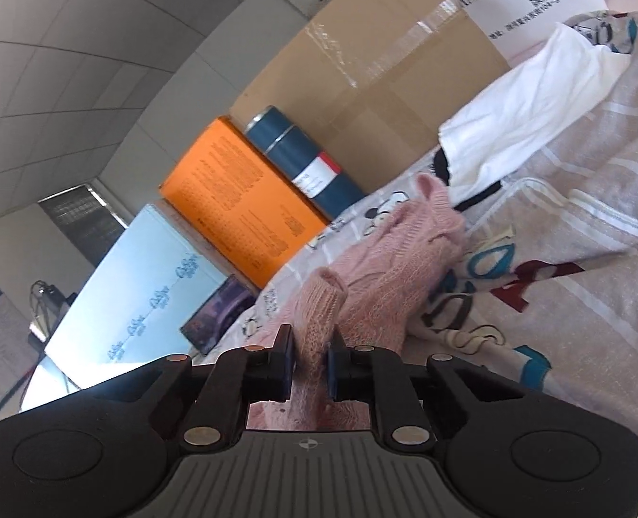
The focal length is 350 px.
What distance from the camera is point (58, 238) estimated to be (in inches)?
118.78

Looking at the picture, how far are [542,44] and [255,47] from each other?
3.854 metres

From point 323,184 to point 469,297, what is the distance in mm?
343

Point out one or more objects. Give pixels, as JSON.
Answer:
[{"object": "pink sweater", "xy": [379, 264]}]

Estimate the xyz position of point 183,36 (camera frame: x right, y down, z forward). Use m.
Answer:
(-1.427, -2.373, 3.046)

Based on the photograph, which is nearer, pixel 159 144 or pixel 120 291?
pixel 120 291

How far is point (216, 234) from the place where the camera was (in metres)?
0.656

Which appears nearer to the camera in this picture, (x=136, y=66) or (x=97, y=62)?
(x=97, y=62)

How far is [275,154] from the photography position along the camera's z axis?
495 millimetres

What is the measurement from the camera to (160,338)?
2.106ft

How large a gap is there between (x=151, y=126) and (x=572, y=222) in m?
4.614

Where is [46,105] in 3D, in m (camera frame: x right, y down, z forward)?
(-2.171, -1.219, 2.016)

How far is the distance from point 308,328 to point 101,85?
11.566 feet

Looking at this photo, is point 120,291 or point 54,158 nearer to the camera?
point 120,291

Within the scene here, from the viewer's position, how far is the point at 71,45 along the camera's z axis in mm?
1725

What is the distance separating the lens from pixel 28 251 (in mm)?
2568

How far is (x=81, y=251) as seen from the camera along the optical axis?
10.568 ft

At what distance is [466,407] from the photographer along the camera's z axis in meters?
0.065
